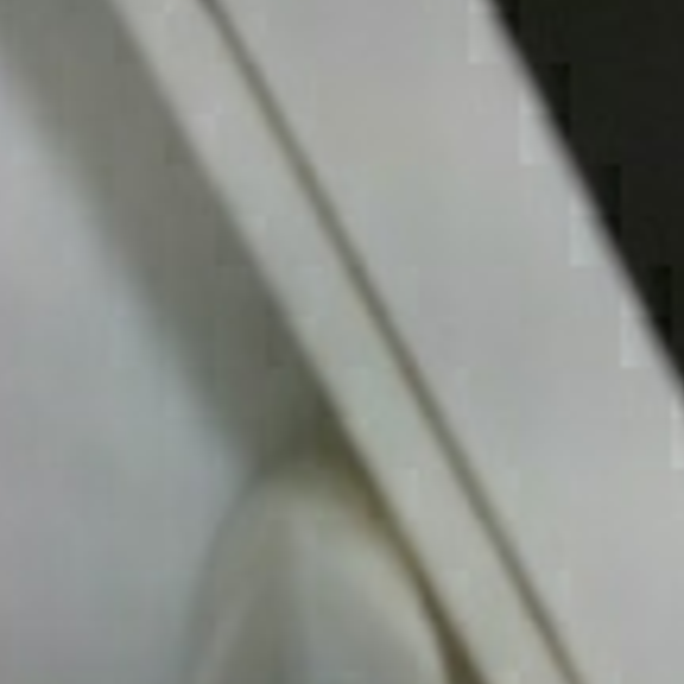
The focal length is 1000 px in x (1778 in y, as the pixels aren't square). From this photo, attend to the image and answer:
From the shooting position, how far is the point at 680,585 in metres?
0.119

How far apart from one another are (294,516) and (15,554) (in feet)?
0.140

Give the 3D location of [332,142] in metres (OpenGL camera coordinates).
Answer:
(-0.001, 0.012, -0.110)

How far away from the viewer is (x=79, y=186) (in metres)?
0.134

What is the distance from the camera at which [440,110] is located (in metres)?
0.111

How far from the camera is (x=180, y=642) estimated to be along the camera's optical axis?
0.141 m

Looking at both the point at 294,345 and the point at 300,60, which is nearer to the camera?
the point at 300,60

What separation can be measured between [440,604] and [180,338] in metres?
0.042

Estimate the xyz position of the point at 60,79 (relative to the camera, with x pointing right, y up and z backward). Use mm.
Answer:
(-37, 19, -132)

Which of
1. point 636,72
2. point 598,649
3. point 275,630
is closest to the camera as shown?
point 275,630

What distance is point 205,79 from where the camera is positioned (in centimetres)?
10.8

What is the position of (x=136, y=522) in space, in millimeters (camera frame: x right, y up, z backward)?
(-29, -14, -139)

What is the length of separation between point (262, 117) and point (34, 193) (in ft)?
0.131

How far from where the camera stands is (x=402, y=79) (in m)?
0.110

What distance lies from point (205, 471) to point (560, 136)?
56 mm

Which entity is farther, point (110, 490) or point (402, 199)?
point (110, 490)

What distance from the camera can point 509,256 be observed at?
0.113 meters

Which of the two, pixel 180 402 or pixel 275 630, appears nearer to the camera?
pixel 275 630

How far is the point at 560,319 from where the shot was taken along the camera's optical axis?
0.114 meters

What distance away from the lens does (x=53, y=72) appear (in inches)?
5.20

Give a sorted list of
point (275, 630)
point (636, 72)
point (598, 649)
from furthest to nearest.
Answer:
point (636, 72) > point (598, 649) > point (275, 630)

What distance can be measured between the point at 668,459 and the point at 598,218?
30mm
